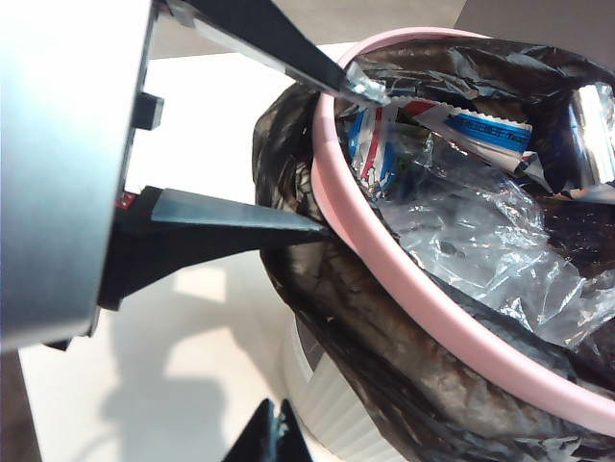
Q1. Is point <359, 129> or point <314, 361> the nearer one?
A1. point <359, 129>

Q2. which one closer to camera, point <37, 429> or point <267, 60>?
A2. point <267, 60>

Q3. Distance between point <267, 60> and point <437, 222> please
(Unit: metres) Digits only.
A3. 0.127

Q4. distance camera point <167, 230>
(Unit: metres) Digits only.
A4. 0.142

Q5. Which is the more faraway one, point <437, 222> or point <325, 70>?
A5. point <437, 222>

Q6. For the log: distance between point <167, 230> and point <37, 429> in metres? Digits only.
A6. 0.287

Q7. Could you tell me how far apart point <359, 129> and point <325, 70> really are in metres? Digits only.
A7. 0.101

